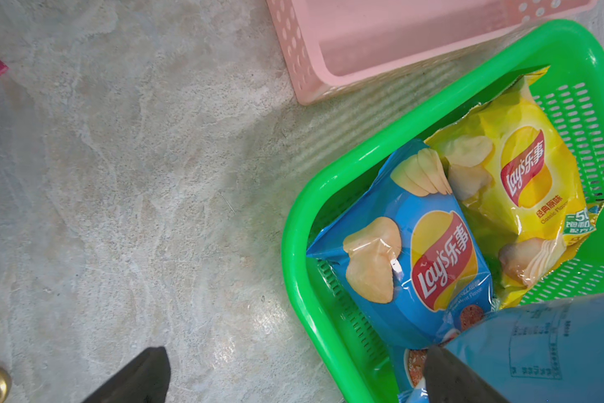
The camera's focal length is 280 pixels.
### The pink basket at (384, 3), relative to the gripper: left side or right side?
The pink basket at (384, 3) is positioned to the gripper's right.

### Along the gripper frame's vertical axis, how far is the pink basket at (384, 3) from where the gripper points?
In gripper coordinates, the vertical correction needed to align with the pink basket at (384, 3) is 12.7 centimetres up.

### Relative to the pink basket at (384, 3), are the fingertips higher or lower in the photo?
In the photo, the fingertips appear lower than the pink basket at (384, 3).

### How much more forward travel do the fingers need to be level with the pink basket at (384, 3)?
The forward distance from the fingertips along the gripper's axis to the pink basket at (384, 3) is 29.5 centimetres.

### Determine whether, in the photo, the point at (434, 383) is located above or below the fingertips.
The point at (434, 383) appears below the fingertips in the photo.

